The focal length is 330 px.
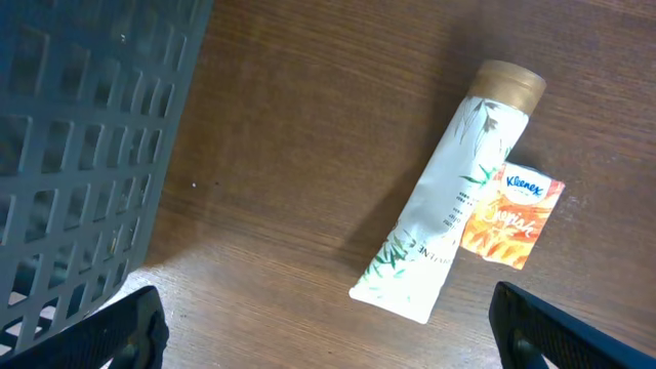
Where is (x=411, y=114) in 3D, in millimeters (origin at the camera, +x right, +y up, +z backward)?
(70, 60, -283)

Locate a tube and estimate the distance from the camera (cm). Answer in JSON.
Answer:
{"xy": [450, 195], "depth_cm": 25.2}

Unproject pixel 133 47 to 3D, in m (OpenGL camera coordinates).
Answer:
(-0.118, 0.083, -0.200)

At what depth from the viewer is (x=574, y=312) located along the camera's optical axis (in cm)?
28.1

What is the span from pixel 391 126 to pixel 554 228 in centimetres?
16.2

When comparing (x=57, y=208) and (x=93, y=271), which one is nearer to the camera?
(x=57, y=208)

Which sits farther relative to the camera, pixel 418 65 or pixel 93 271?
pixel 418 65

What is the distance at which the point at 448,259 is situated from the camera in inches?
10.05

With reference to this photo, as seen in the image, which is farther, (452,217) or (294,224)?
(294,224)

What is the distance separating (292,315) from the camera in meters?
0.306

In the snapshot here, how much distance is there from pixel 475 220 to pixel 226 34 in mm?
264

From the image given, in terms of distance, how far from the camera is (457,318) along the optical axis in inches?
11.47

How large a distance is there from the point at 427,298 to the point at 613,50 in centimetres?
24.8

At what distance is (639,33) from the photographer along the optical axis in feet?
0.857

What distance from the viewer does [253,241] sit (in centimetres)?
30.5

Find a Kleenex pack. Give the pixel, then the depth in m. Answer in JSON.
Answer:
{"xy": [513, 214], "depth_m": 0.255}

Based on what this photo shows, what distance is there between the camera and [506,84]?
0.232 metres

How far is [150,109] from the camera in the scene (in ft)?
0.788

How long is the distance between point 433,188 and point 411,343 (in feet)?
0.475
